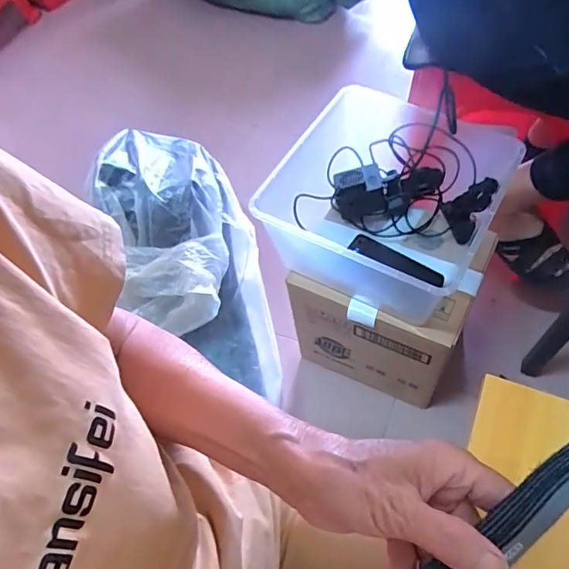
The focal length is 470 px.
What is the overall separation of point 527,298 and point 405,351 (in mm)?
403

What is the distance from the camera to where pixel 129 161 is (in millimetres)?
974

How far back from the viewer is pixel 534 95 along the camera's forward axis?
64.0cm

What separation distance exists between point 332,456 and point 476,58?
25.84 inches

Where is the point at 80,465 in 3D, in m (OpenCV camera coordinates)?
(-0.092, 0.083, 0.221)

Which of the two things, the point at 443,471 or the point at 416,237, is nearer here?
the point at 443,471

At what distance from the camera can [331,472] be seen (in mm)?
219

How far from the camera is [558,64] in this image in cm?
56.5

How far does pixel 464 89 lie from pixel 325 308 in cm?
41.1

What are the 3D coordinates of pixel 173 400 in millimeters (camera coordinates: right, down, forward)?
(-72, 78, 319)

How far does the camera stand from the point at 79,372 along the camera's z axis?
23.4cm

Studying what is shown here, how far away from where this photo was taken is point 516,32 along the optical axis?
63.0cm

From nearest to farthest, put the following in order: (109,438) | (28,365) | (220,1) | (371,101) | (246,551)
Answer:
(28,365) → (109,438) → (246,551) → (371,101) → (220,1)

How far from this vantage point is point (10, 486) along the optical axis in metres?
0.192

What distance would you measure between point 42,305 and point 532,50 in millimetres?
634

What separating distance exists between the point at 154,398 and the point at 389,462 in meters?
0.175

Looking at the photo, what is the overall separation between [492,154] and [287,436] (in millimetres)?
604

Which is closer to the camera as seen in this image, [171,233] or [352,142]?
[352,142]

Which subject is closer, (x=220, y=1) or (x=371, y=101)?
(x=371, y=101)

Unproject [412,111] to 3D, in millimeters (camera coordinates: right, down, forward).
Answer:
(202, -266, 747)

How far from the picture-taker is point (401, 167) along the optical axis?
2.590 ft

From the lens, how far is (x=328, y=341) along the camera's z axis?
870 mm

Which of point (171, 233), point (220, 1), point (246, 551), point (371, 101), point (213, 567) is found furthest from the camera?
point (220, 1)
